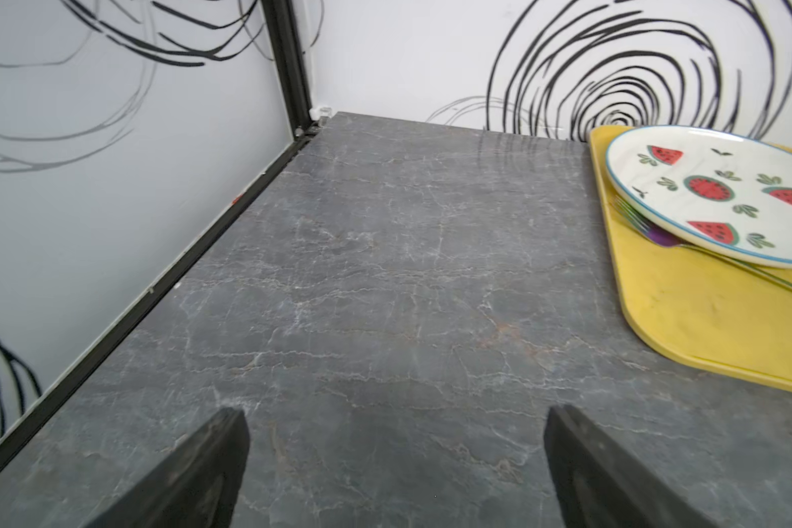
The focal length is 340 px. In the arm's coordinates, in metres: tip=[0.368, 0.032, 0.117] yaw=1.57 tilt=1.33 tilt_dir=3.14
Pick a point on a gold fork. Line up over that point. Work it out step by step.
Gold fork: at (645, 226)
Going straight down, the gripper lands at: (395, 519)
Error right in the image ≈ 0.226 m
Error up in the image ≈ 0.191 m
Image right, in the arm's axes = (cos(yaw), sin(yaw)) = (cos(1.57), sin(1.57)) = (0.001, 1.000)
Image up, in the arm's axes = (-sin(yaw), cos(yaw)) = (-1.000, 0.001)
Move = error right · image right + error up · image up = 0.226 · (0.001, 1.000) + 0.191 · (-1.000, 0.001) = (-0.191, 0.226) m
Target = tip + move = (0.368, 0.032) + (-0.191, 0.226) = (0.177, 0.258) m
Length of the move = √((-0.191)² + 0.226²) = 0.296 m
Lined up before the move (within 0.02 m)? 0.296 ≥ 0.02, so no
